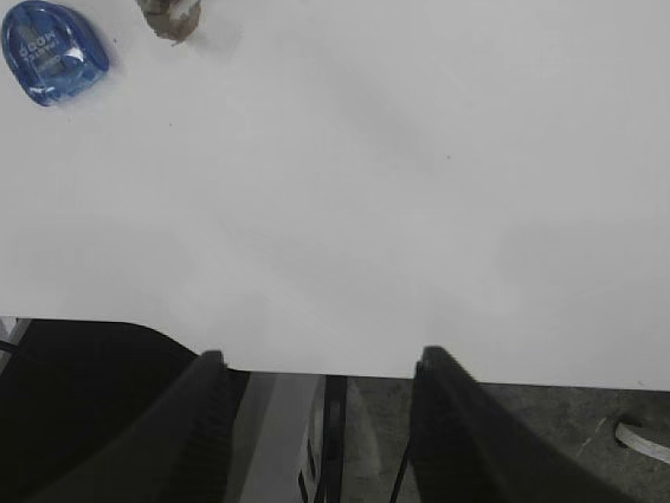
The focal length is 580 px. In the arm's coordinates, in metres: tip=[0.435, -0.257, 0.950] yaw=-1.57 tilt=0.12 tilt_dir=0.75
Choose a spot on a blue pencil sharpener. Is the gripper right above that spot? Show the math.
Blue pencil sharpener: at (53, 52)
Where the gripper would land: (339, 185)
Error right in the picture ≈ -0.121 m
Error up in the picture ≈ 0.057 m
Picture right, in the arm's axes = (cos(yaw), sin(yaw)) = (cos(-1.57), sin(-1.57)) = (0.001, -1.000)
Picture up, in the arm's axes = (-sin(yaw), cos(yaw)) = (1.000, 0.001)
Move = error right × picture right + error up × picture up = -0.121 × (0.001, -1.000) + 0.057 × (1.000, 0.001) = (0.057, 0.121) m
Target = tip + move = (0.435, -0.257) + (0.057, 0.121) = (0.492, -0.136) m
Distance to move = √(0.057² + 0.121²) = 0.134 m
Lined up (within 0.02 m)? 0.134 ≥ 0.02, so no
